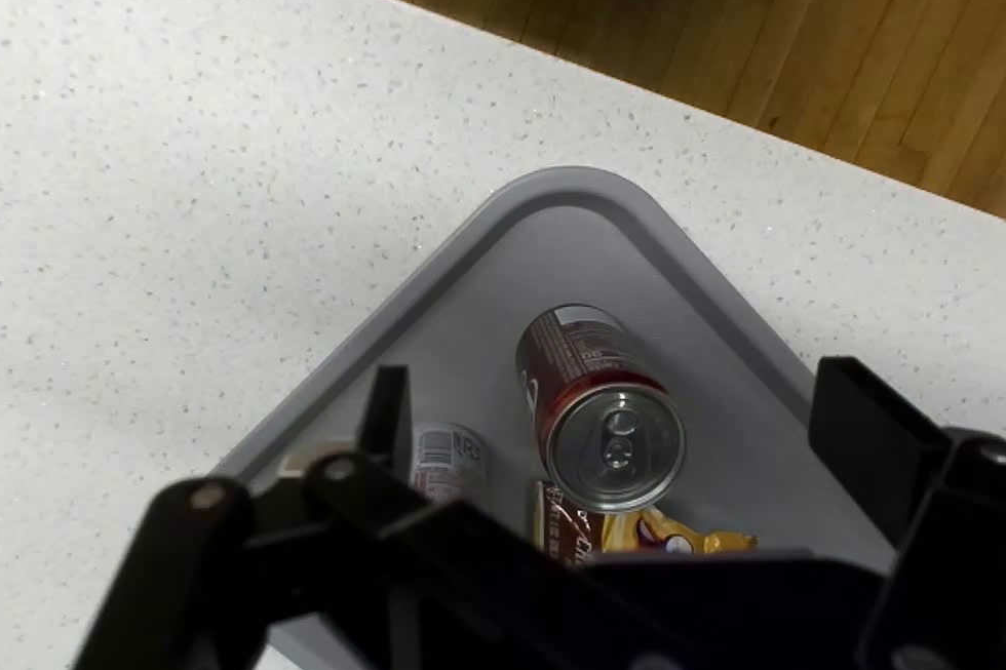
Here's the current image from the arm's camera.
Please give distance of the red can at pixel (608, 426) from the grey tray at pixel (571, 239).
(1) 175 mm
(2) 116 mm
2
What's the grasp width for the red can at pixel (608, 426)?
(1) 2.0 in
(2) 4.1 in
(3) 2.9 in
1
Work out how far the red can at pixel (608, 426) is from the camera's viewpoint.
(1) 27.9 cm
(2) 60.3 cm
1
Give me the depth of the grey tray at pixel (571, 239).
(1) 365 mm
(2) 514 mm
1
